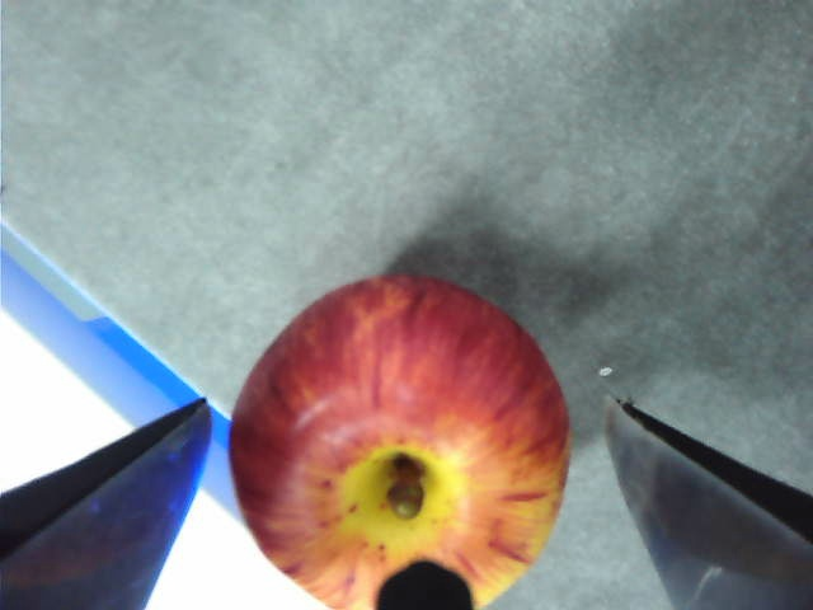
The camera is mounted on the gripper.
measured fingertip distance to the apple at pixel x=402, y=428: 0.032 meters
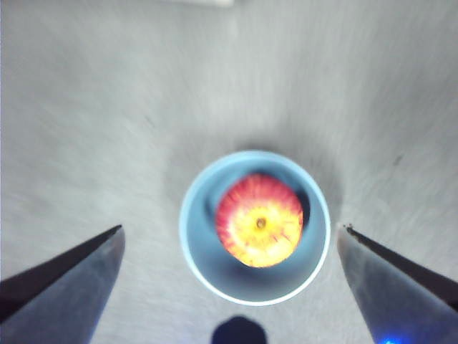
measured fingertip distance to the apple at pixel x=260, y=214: 0.141 meters
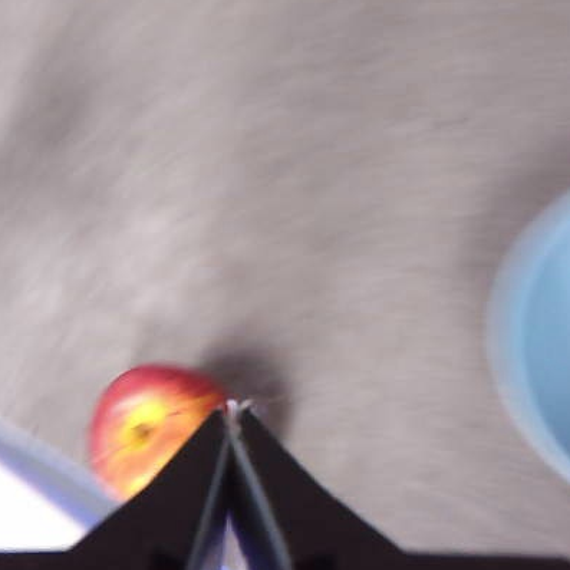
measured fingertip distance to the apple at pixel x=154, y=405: 0.173 meters
